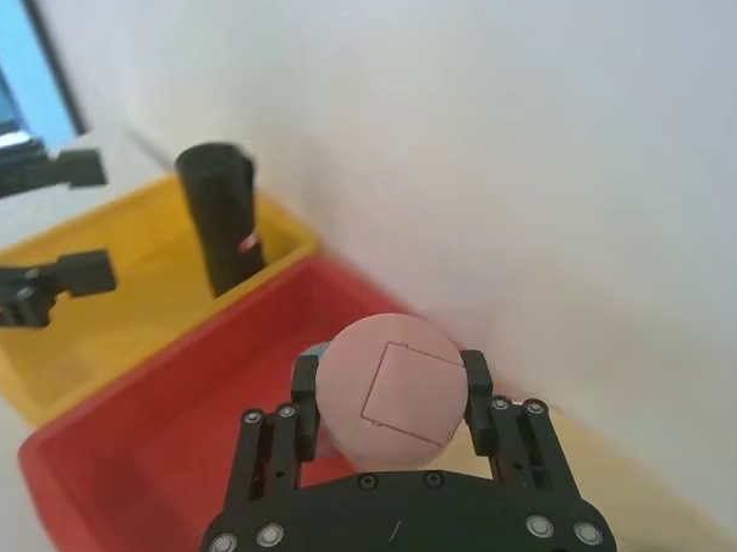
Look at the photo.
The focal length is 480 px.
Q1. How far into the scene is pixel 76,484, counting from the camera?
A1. around 30.4 centimeters

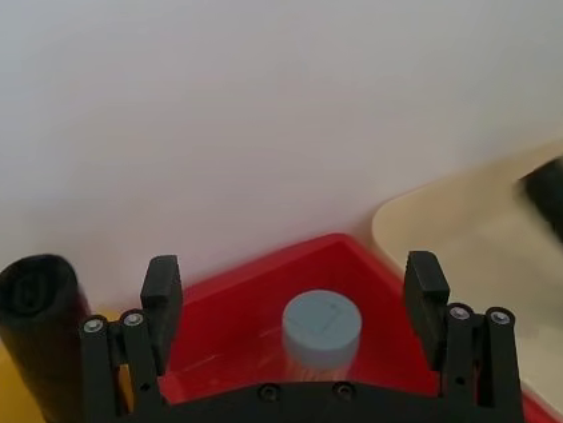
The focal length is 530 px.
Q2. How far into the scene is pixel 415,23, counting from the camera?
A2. around 36.8 centimeters

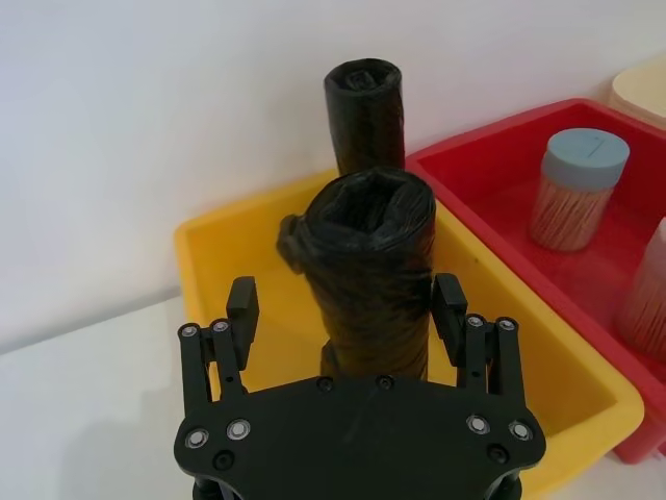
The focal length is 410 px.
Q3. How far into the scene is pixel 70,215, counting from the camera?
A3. around 28.1 centimeters

